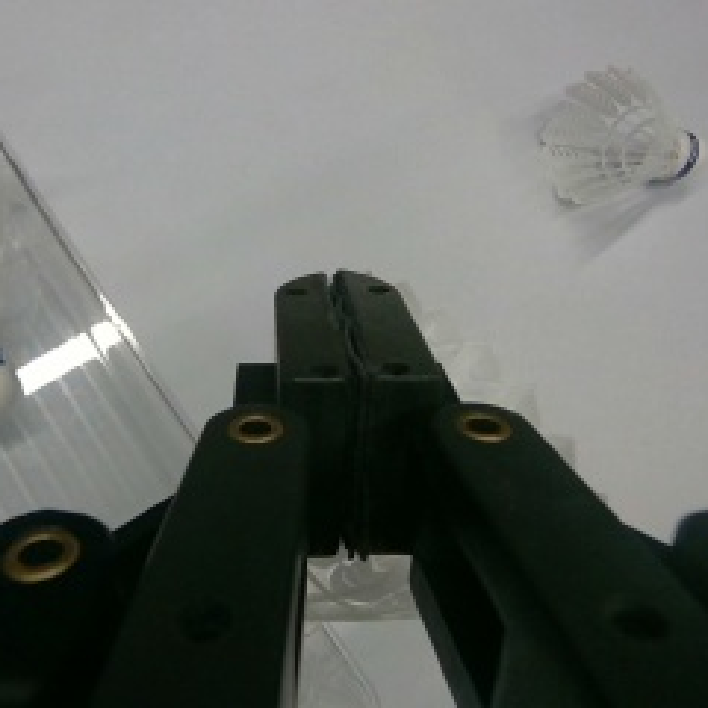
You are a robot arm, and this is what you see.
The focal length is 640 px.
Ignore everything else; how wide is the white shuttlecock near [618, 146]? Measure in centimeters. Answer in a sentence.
The white shuttlecock near [618, 146] is roughly 6.0 centimeters across.
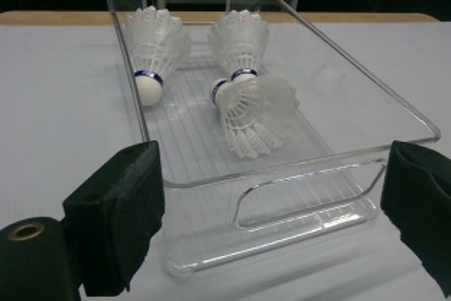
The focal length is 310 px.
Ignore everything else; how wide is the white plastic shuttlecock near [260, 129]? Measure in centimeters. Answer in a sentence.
The white plastic shuttlecock near [260, 129] is roughly 6.1 centimeters across.
